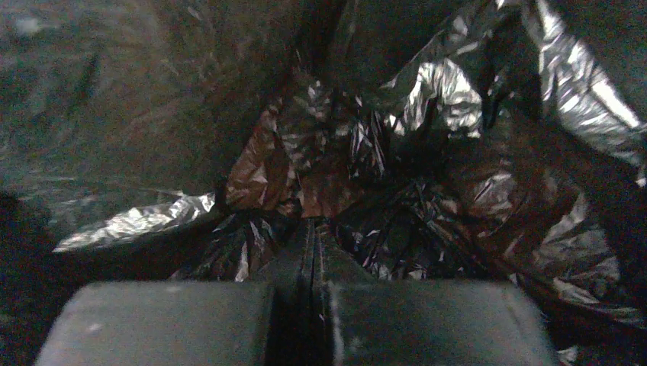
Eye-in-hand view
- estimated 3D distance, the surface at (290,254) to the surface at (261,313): 6.8cm
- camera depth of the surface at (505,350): 3.0cm
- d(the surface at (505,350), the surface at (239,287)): 2.6cm
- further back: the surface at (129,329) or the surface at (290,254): The surface at (290,254)
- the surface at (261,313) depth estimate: 3.3cm
